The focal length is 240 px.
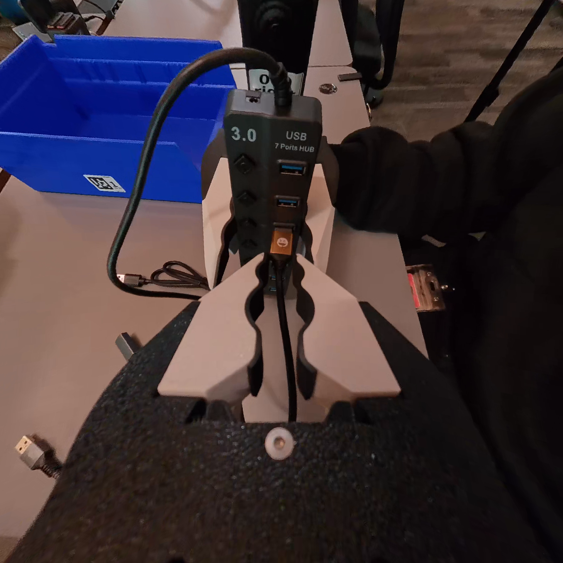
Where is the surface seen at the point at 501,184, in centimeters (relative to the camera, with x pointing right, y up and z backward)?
(25.5, 11.2, -27.3)

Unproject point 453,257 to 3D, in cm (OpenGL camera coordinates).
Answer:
(26.1, 3.7, -35.8)

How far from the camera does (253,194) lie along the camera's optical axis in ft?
0.444

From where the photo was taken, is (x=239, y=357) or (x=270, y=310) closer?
(x=239, y=357)

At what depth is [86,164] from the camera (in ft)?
0.944

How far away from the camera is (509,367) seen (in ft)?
0.781

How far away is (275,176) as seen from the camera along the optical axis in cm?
12.4

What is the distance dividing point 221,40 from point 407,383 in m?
0.777

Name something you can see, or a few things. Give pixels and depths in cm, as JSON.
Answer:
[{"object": "black sleeve", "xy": [396, 182], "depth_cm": 27.6}, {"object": "blue bin", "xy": [91, 122], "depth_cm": 42.0}, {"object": "orange USB plug", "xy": [281, 242], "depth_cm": 14.5}, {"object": "black seven-port USB hub", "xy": [262, 137], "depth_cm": 10.7}, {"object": "grey table", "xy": [61, 304], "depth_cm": 28.4}]

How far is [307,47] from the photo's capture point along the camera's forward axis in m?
0.153

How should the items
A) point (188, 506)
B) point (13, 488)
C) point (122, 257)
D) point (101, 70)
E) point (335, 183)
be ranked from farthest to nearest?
point (101, 70), point (122, 257), point (13, 488), point (335, 183), point (188, 506)

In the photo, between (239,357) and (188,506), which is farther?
(239,357)

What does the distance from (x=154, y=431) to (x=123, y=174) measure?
341 millimetres

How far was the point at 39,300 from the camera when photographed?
11.30 inches

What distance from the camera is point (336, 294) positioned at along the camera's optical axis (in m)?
0.101

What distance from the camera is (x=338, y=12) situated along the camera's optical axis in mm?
596

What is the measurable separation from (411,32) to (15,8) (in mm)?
3428

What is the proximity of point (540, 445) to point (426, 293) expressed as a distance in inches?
7.21
